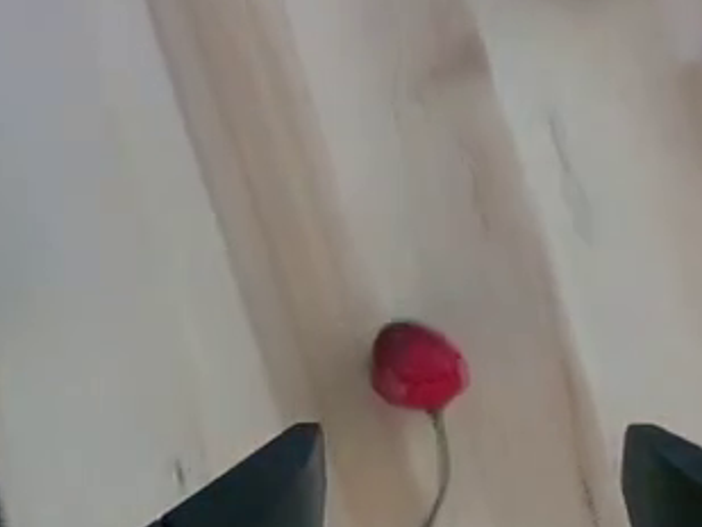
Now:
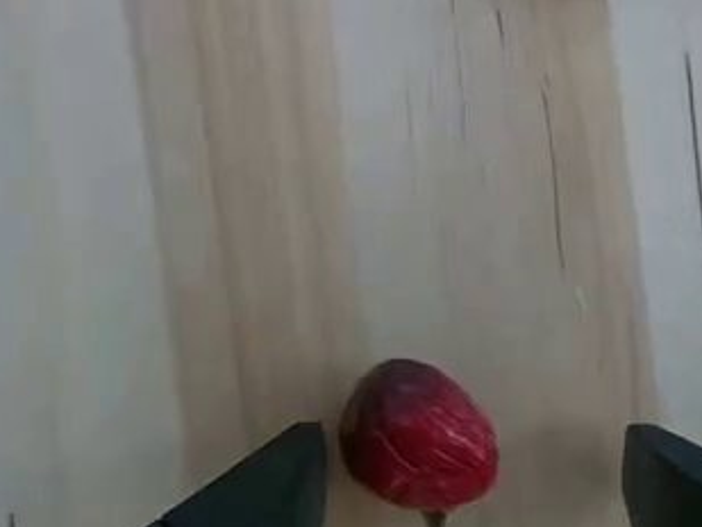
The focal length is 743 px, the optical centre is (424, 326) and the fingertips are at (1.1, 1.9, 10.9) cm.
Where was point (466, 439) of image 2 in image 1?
[444, 359]
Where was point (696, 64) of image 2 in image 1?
[556, 106]
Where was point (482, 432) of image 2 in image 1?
[454, 354]
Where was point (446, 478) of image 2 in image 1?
[436, 383]
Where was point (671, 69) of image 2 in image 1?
[541, 113]
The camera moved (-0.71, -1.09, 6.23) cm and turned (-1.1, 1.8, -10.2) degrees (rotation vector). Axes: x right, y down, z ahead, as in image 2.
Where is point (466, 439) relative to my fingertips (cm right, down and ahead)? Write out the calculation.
Match in image 1: (444, 359)
Lens distortion: small
Without the rotation = (444, 359) rotated by (1.1, -1.8, 10.2) degrees = (416, 346)
Parallax in y = 346 − 439 = -93 px
Pixels from centre = 346 − 326 = 20 px
Depth = (focal length × move down − pixels from centre × move ahead) ÷ parallax = (743 × (-1.09) − 20 × 6.23) ÷ (-93) = (-809.87 − 124.6) ÷ (-93) = -934.47 ÷ (-93) = 10.0 cm
Right of the camera = (x − centre x) × depth ÷ focal length = (466 − 424) × 10.0 ÷ 743 = 0.6 cm
Down from the camera = (y − centre y) × depth ÷ focal length = (439 − 326) × 10.0 ÷ 743 = 1.5 cm
Offset = (right, down, depth) − fingertips = (0.6, 1.5, 10.0) − (1.1, 1.9, 10.9) = (-0.5, -0.4, -0.9) cm
Between the fingers? yes
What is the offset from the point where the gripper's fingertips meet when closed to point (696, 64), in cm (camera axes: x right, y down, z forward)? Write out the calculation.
Match in image 1: (556, 106)
Lens distortion: small
Without the rotation = (556, 106) rotated by (1.1, -1.8, 10.2) degrees = (571, 117)
Parallax in x = 571 − 696 = -125 px
Pixels from centre = 571 − 424 = 147 px
Depth = (focal length × move right − pixels from centre × move ahead) ÷ parallax = (743 × (-0.71) − 147 × 6.23) ÷ (-125) = (-527.53 − 915.81) ÷ (-125) = -1443.34 ÷ (-125) = 11.5 cm
Right of the camera = (x − centre x) × depth ÷ focal length = (696 − 424) × 11.5 ÷ 743 = 4.2 cm
Down from the camera = (y − centre y) × depth ÷ focal length = (64 − 326) × 11.5 ÷ 743 = -4.1 cm
Offset = (right, down, depth) − fingertips = (4.2, -4.1, 11.5) − (1.1, 1.9, 10.9) = (3.1, -6.0, 0.6) cm
Between the fingers? no
